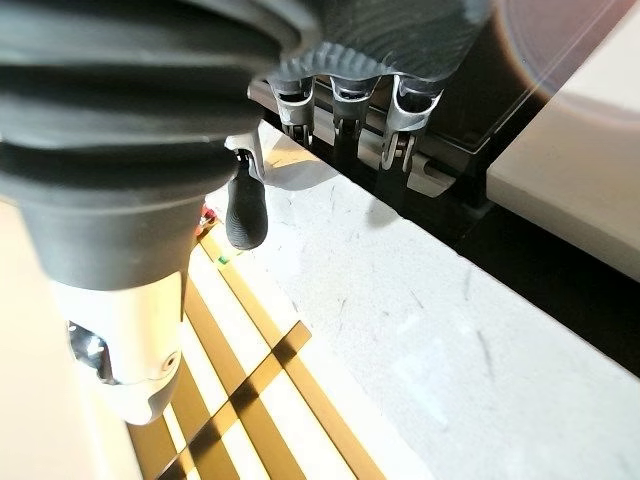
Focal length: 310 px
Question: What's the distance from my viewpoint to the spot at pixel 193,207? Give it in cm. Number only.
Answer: 6.1

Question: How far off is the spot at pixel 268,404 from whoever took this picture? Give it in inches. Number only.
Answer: 29.7

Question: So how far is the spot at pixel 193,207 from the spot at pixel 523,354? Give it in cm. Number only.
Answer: 9.0

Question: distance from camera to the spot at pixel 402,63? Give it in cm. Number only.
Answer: 7.5

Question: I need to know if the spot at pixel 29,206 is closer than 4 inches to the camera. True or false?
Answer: True.

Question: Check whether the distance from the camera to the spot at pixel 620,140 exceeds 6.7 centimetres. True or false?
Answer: True.

